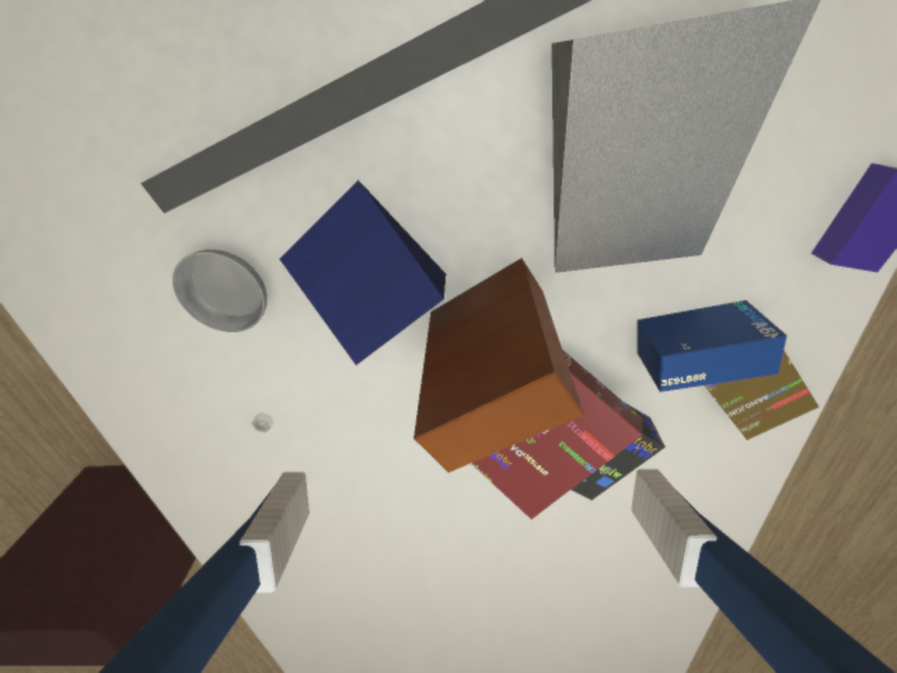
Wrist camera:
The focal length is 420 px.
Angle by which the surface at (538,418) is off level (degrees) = 0
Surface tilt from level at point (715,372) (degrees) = 0
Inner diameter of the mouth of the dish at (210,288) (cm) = 5.0
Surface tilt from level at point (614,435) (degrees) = 25
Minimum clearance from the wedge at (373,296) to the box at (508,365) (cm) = 1.3
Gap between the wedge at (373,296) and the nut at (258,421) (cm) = 10.9
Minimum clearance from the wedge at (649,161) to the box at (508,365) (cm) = 1.1
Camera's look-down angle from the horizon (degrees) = 57
